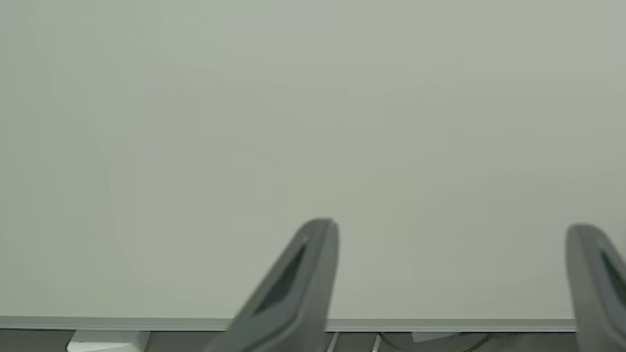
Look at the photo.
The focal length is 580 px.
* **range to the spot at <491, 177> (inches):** 24
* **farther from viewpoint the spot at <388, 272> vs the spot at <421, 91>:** spot at <388, 272>
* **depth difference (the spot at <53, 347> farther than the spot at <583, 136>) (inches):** 14
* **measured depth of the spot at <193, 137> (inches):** 27
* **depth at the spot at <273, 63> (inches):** 24
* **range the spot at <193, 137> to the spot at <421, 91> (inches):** 10
